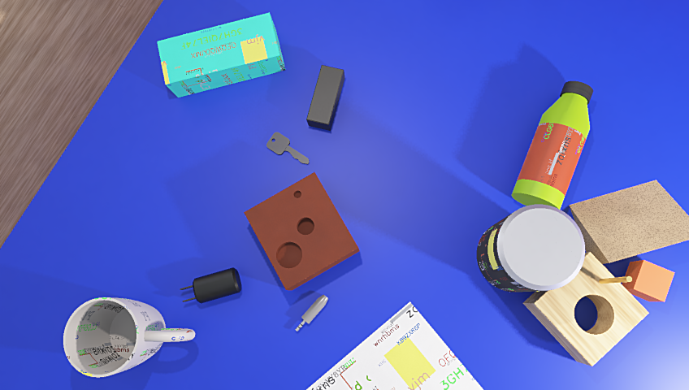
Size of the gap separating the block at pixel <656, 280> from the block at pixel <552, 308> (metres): 0.009
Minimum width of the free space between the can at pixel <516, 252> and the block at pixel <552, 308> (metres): 0.005
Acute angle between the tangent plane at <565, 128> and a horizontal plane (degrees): 5
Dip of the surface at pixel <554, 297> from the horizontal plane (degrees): 0
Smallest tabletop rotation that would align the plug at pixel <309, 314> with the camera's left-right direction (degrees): 48
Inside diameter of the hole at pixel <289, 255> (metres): 0.026
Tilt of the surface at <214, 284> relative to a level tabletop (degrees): 1
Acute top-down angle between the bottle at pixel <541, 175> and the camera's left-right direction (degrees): 67
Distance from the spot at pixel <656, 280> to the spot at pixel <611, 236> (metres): 0.059
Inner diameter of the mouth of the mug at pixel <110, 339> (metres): 0.066
